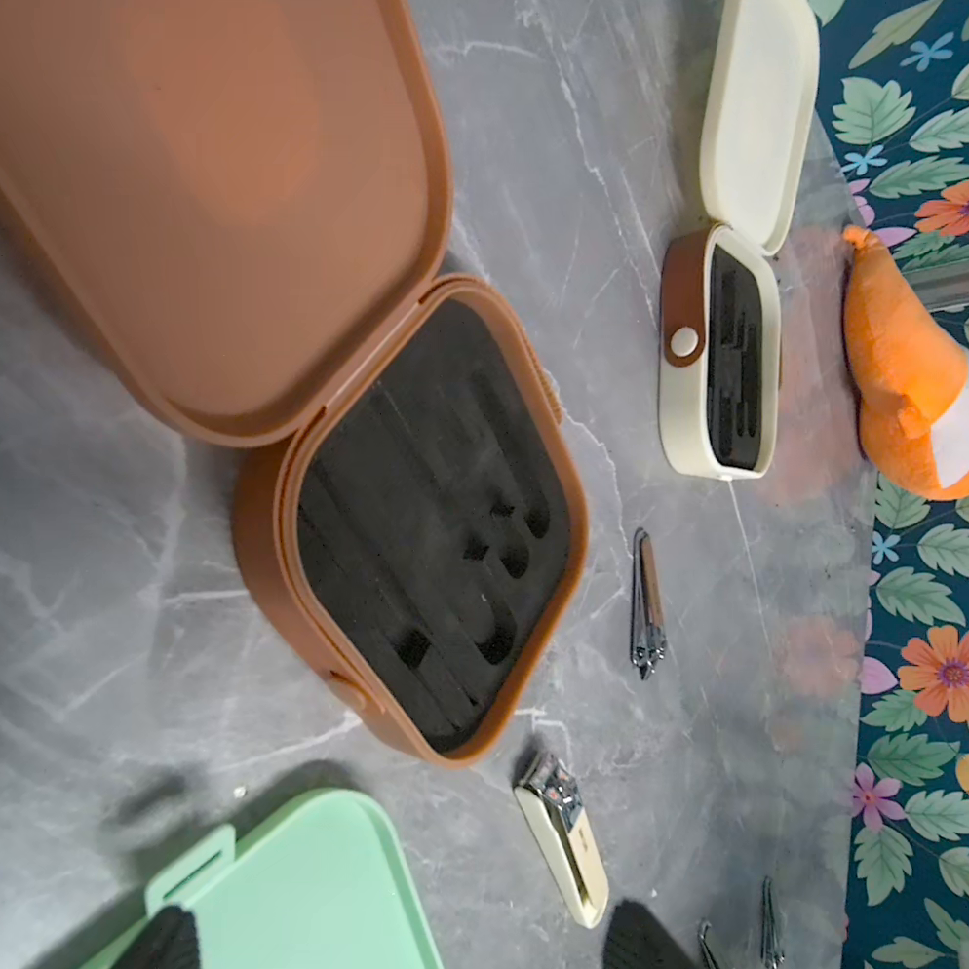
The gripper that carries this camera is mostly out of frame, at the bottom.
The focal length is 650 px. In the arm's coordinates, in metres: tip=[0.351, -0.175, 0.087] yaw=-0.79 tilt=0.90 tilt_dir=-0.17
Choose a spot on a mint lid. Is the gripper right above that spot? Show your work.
Mint lid: at (310, 949)
Where the gripper would land: (182, 811)
Gap right in the picture ≈ 0.036 m
Gap up in the picture ≈ -0.044 m
Picture right, in the arm's axes = (cos(yaw), sin(yaw)) = (cos(-0.79), sin(-0.79)) = (0.704, -0.710)
Picture up, in the arm's axes = (-sin(yaw), cos(yaw)) = (0.710, 0.704)
Move = gap right × picture right + gap up × picture up = 0.036 × (0.704, -0.710) + (-0.044) × (0.710, 0.704) = (-0.006, -0.057) m
New position = tip + move = (0.351, -0.175) + (-0.006, -0.057) = (0.345, -0.232) m
Length of the move = √((-0.006)² + (-0.057)²) = 0.057 m
Lined up (within 0.02 m)? 0.057 ≥ 0.02, so no
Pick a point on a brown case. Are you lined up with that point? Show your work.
Brown case: at (422, 543)
Where the gripper would land: (182, 811)
Gap right in the picture ≈ 0.061 m
Gap up in the picture ≈ 0.057 m
Picture right, in the arm's axes = (cos(yaw), sin(yaw)) = (cos(-0.79), sin(-0.79)) = (0.704, -0.710)
Picture up, in the arm's axes = (-sin(yaw), cos(yaw)) = (0.710, 0.704)
Move = gap right × picture right + gap up × picture up = 0.061 × (0.704, -0.710) + 0.057 × (0.710, 0.704) = (0.083, -0.003) m
New position = tip + move = (0.351, -0.175) + (0.083, -0.003) = (0.434, -0.178) m
Length of the move = √(0.083² + (-0.003)²) = 0.083 m
Lined up (within 0.02 m)? 0.083 ≥ 0.02, so no
